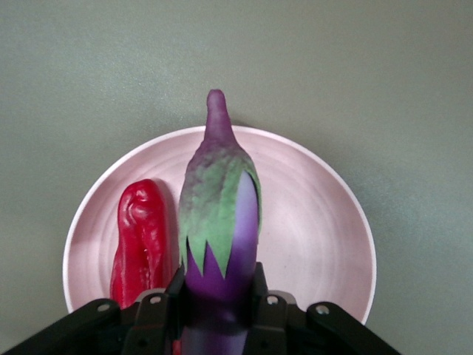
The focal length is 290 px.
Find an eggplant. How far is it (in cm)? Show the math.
Position in the image: (220, 195)
Edges: (179, 222), (260, 222)
Size in the image = 260 - 179 = 81 px
Actual size: about 3.3 cm
Depth = focal length * actual size / size in the image = 290 * 3.3 / 81 = 11.8 cm
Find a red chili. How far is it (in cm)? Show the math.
Position in the image: (142, 269)
Edges: (118, 242), (169, 247)
Size in the image = sqrt((169 - 118)^2 + (247 - 242)^2) = 51 px
Actual size: about 3.1 cm
Depth = focal length * actual size / size in the image = 290 * 3.1 / 51 = 17.6 cm
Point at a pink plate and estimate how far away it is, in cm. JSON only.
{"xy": [315, 248], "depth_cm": 19.9}
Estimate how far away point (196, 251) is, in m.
0.111
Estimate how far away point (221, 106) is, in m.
0.128
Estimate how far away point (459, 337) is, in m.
0.225
